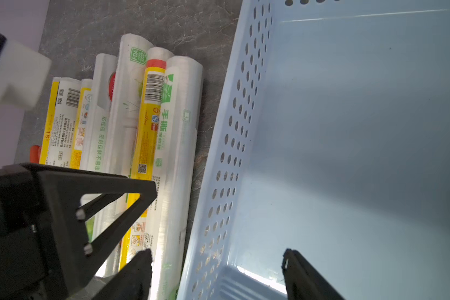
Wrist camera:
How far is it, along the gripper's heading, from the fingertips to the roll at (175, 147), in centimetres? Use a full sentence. The axial distance from the jaws to the roll at (175, 147) is 13.2 cm.
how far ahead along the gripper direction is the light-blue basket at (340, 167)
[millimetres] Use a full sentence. In the gripper's forward direction, the gap from the tips to the light-blue basket at (340, 167) measures 93 mm.
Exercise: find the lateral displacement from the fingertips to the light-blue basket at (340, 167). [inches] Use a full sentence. The arm's lateral step to align the jaws with the light-blue basket at (340, 167) is 4.7 in right.
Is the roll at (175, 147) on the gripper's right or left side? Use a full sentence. The roll at (175, 147) lies to the gripper's left.
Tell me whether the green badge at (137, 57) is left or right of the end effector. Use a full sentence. To line up with the green badge at (137, 57), the gripper must shift left.
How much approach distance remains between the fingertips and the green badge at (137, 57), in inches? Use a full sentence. The remaining forward travel before the fingers are even with the green badge at (137, 57) is 8.5 in.
